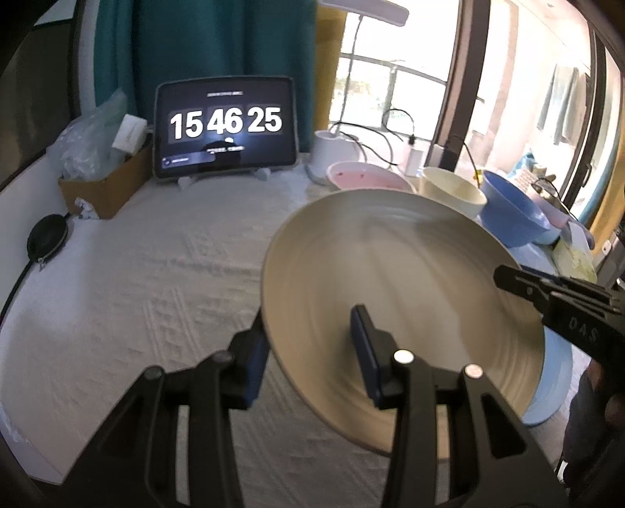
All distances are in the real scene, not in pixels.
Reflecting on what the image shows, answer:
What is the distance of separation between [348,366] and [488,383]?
2.69 inches

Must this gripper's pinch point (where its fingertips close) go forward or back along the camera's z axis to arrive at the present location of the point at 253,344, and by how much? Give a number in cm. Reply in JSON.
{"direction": "back", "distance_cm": 4.5}

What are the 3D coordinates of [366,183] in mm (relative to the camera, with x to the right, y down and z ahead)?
(83, -104, 343)

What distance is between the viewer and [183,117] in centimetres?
30.6

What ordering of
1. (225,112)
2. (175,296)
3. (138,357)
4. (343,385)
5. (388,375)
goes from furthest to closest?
(225,112) → (175,296) → (138,357) → (343,385) → (388,375)

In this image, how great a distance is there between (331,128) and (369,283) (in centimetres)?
35.4

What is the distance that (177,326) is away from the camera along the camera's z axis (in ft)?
0.56

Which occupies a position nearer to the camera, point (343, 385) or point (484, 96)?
point (343, 385)

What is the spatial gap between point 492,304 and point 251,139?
0.39 meters

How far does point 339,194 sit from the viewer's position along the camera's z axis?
0.17 metres

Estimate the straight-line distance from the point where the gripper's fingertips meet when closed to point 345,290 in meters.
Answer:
0.03

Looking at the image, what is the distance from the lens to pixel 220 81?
0.31 metres

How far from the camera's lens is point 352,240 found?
168 millimetres

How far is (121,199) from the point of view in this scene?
0.891 ft

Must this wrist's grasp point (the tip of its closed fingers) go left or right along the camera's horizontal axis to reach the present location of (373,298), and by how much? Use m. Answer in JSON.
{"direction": "right", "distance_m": 0.039}

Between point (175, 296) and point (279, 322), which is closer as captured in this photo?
point (279, 322)

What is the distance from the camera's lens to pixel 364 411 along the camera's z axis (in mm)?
86

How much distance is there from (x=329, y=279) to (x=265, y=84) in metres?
0.38

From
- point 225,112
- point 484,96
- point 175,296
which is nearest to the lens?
point 175,296

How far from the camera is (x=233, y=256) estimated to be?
0.788 ft

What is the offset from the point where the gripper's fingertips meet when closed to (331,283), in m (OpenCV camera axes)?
(0.013, -0.016, 0.011)

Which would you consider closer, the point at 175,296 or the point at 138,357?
the point at 138,357

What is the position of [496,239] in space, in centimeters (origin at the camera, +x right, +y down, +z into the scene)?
(15.9, -1.1, 16.0)

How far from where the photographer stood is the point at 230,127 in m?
0.34

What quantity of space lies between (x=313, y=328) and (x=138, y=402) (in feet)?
0.29

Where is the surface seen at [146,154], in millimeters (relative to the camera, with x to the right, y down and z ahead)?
(-271, -161, 303)
